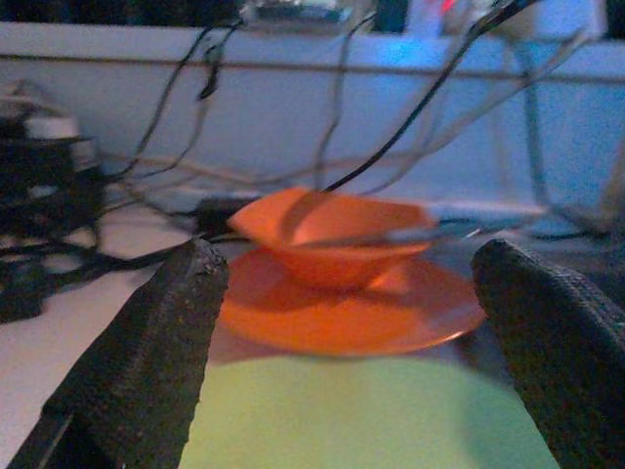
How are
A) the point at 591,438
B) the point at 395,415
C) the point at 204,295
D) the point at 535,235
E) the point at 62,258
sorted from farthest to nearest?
the point at 535,235 → the point at 62,258 → the point at 395,415 → the point at 204,295 → the point at 591,438

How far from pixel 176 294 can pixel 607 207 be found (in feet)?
1.886

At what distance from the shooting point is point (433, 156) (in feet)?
1.610

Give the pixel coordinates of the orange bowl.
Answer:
[328, 234]

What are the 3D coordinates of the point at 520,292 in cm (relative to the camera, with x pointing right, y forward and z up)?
(4.3, 8.2, -1.1)

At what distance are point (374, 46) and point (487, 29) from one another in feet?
0.412

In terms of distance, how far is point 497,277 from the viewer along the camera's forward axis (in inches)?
3.60

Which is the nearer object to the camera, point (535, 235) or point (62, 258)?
point (62, 258)

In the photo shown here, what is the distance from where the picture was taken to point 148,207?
0.546 m

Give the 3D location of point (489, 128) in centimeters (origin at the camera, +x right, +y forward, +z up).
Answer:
(20.8, 46.8, 13.1)

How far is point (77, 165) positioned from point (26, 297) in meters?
0.220

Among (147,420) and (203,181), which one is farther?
(203,181)

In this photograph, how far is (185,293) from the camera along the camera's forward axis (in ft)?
0.253

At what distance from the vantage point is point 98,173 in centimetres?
50.0

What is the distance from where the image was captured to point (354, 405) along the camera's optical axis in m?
0.236

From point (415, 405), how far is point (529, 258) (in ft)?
0.585

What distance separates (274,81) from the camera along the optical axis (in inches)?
19.06

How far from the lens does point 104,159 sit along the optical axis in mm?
542
